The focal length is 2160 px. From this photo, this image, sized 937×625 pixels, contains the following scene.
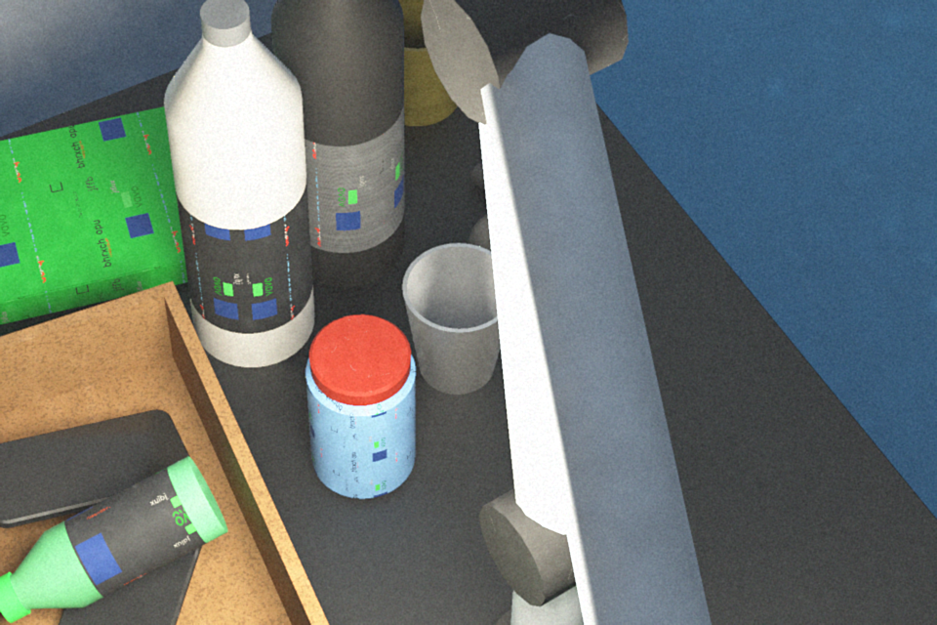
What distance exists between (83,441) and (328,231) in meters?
0.229

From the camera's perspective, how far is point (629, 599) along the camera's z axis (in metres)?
0.853

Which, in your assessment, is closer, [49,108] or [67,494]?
[67,494]

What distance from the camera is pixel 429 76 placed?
164.6cm

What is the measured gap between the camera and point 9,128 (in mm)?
1991

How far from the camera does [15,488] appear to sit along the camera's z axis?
4.705 feet

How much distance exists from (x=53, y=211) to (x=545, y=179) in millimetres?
740

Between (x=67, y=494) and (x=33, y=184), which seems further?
(x=33, y=184)

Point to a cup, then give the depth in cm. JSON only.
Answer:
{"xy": [456, 303], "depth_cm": 153.9}

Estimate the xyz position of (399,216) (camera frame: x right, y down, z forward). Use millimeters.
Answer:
(-50, -70, 1568)

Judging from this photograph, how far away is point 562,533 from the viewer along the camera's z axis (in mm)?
1215

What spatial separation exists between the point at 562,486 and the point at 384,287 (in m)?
0.711

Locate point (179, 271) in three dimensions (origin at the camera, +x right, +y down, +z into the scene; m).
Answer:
(-0.211, -0.030, 1.577)

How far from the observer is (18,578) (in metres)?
1.384

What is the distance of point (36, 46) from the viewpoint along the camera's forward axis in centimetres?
193.4

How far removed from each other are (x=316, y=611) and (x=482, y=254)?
296 mm

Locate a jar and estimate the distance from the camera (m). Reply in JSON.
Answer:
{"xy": [361, 405], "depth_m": 1.389}

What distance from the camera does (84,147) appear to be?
163.4 cm

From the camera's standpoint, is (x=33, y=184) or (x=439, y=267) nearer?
(x=439, y=267)
